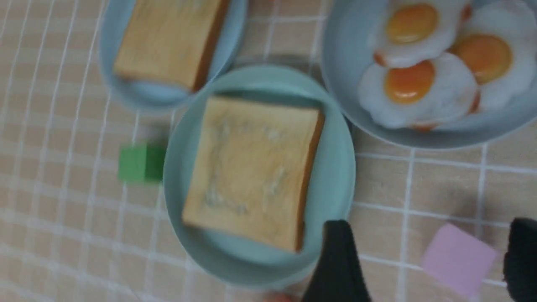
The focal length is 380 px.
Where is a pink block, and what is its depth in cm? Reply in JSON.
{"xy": [457, 260], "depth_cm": 24.2}
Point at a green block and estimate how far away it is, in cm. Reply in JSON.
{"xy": [140, 169], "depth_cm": 36.8}
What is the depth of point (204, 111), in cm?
35.6
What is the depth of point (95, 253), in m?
0.423
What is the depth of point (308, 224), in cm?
31.9
